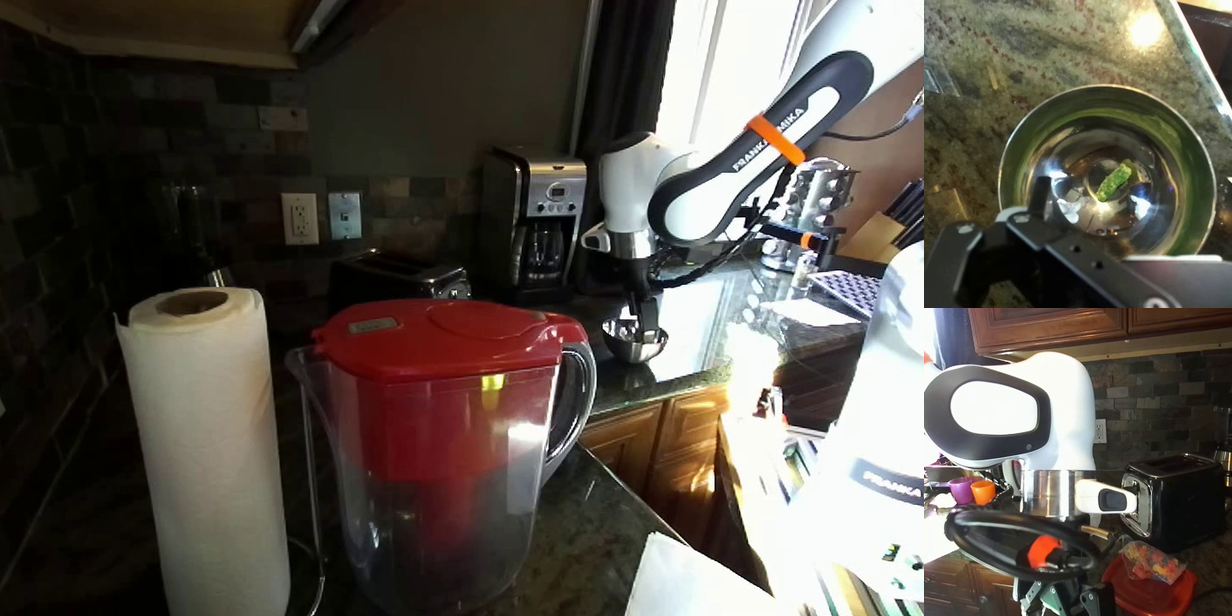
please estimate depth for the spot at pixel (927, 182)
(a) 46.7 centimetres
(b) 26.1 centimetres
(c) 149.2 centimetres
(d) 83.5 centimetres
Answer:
(b) 26.1 centimetres
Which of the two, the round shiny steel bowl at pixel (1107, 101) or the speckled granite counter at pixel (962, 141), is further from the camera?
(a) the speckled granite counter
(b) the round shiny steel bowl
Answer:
(a) the speckled granite counter
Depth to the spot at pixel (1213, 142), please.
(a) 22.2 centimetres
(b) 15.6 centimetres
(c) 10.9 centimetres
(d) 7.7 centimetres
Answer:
(a) 22.2 centimetres
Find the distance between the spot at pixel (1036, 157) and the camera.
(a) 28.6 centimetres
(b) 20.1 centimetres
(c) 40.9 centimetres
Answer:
(b) 20.1 centimetres
